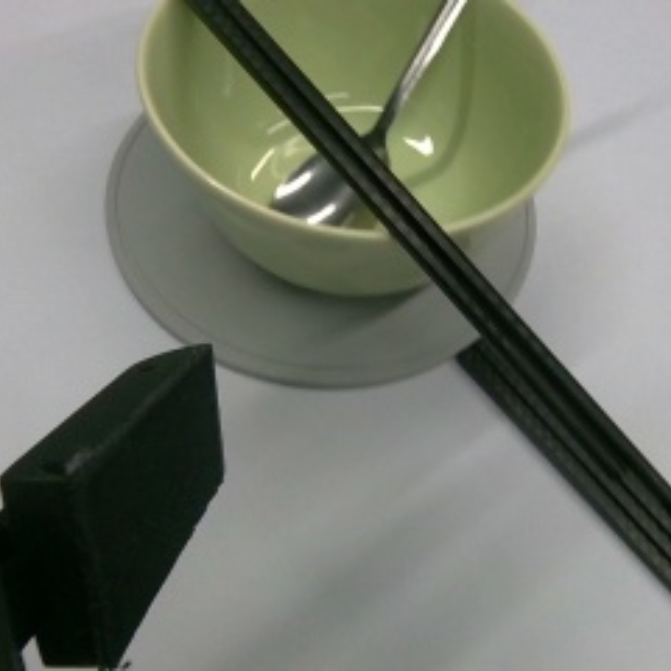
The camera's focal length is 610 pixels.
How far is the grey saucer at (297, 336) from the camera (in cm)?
21.7
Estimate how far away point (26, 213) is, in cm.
21.1
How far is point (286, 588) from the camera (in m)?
0.170
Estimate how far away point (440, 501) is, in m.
0.188
